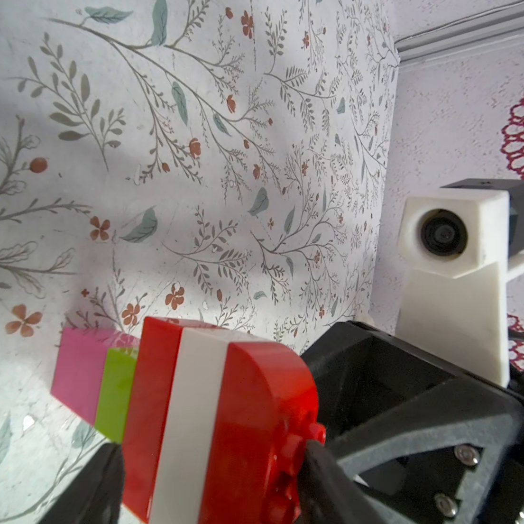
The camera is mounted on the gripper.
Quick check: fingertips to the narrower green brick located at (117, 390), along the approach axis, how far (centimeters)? That'd be 2.6cm.
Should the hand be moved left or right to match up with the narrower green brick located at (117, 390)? Left, judging by the image.
